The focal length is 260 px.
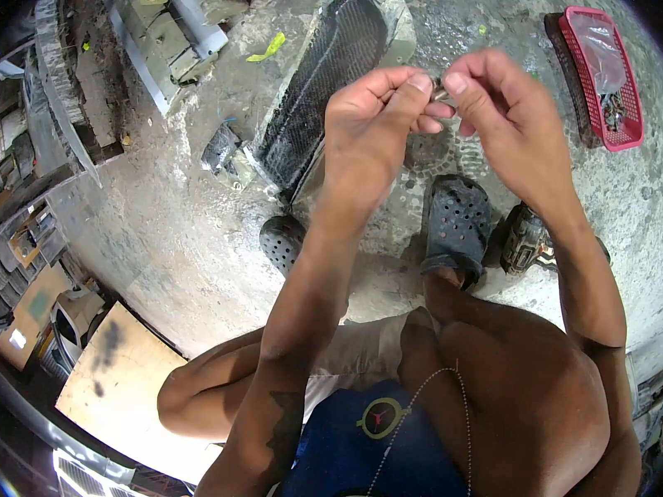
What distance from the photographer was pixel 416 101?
149 millimetres

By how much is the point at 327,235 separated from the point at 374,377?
0.271 metres

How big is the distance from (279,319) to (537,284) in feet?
1.786

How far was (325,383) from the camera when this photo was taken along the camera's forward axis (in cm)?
38.5

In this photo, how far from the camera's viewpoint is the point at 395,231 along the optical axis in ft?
1.554

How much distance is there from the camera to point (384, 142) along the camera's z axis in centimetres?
15.3

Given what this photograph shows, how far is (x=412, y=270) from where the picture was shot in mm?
520

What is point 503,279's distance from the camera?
1.485 feet

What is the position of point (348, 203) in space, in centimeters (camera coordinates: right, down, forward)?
(1.3, -3.4, 19.2)

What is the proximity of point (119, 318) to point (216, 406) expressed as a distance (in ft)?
5.400

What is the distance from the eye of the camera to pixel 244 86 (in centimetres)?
35.9

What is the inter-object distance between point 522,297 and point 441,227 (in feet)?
1.051

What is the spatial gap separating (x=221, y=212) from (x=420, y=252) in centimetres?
46.3

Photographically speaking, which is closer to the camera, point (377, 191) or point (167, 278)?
point (377, 191)

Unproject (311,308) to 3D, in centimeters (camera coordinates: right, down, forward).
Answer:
(-2.1, 6.2, 25.9)

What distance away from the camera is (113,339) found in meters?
1.230

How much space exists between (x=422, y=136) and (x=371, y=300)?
0.407 metres

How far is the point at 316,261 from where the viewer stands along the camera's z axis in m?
0.236

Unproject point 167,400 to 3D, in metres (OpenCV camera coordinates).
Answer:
(-0.270, 0.245, 0.297)
